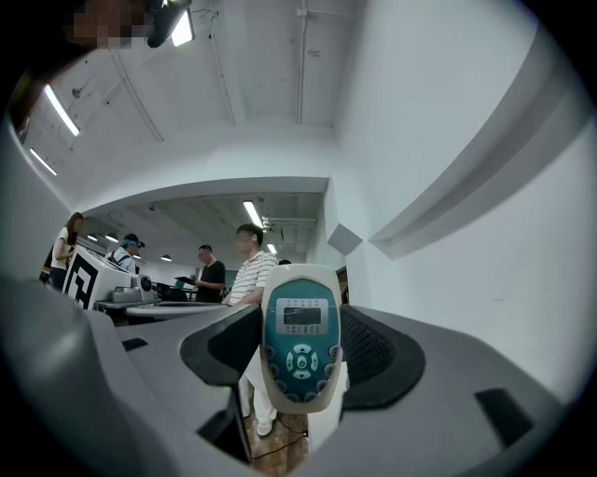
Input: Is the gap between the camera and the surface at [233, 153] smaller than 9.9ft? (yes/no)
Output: yes
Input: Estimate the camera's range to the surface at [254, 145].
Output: Estimated at 4.6ft.
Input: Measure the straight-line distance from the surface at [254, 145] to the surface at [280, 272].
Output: Looks like 5.8ft.
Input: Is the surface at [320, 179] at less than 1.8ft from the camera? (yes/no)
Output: no
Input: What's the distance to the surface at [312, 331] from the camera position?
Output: About 0.3ft from the camera.
